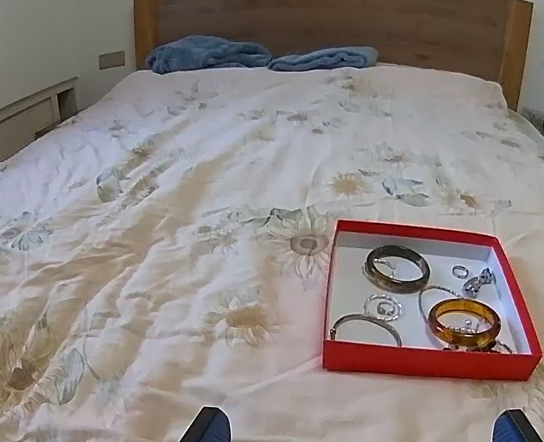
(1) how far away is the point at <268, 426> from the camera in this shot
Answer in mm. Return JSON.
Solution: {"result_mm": 310}
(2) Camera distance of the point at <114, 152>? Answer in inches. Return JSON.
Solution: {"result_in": 38.5}
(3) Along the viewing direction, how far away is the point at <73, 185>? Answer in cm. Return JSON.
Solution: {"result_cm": 83.6}
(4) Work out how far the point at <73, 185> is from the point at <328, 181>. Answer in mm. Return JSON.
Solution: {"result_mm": 538}
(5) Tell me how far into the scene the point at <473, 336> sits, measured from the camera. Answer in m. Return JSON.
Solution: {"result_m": 0.359}
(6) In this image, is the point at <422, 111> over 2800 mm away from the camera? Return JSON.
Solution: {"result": false}
